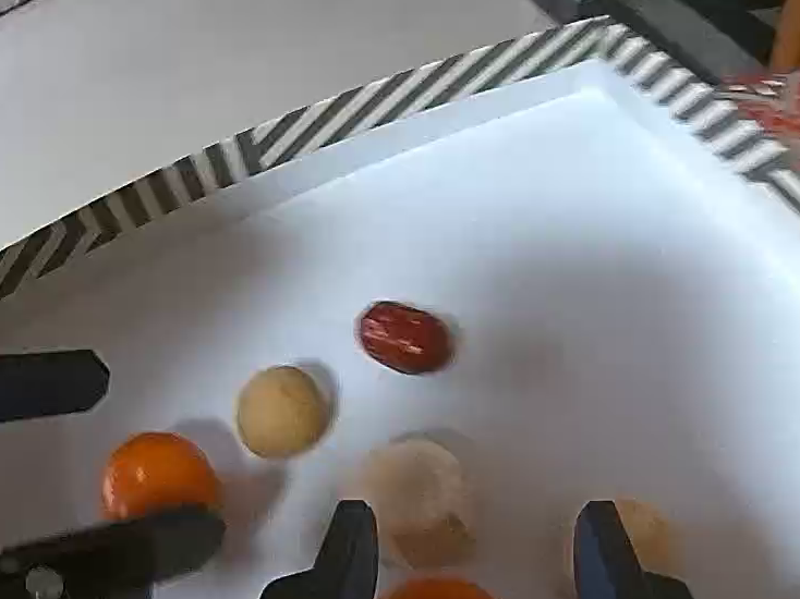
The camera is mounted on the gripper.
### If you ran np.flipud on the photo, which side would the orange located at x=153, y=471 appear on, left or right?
Left.

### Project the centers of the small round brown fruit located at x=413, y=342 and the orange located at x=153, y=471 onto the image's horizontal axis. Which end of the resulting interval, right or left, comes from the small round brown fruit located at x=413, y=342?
Right.

